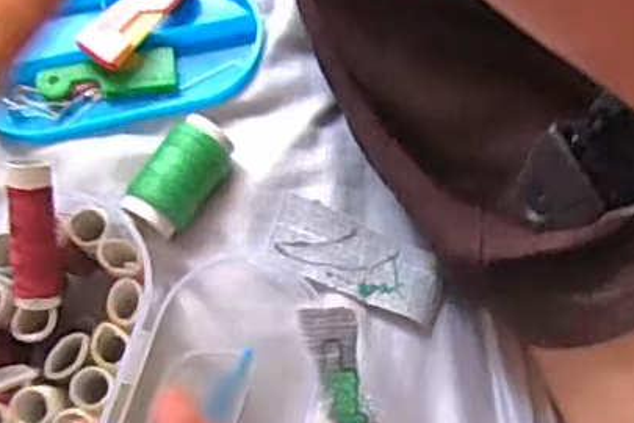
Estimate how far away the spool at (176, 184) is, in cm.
39.9
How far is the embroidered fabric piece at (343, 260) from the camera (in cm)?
40.5
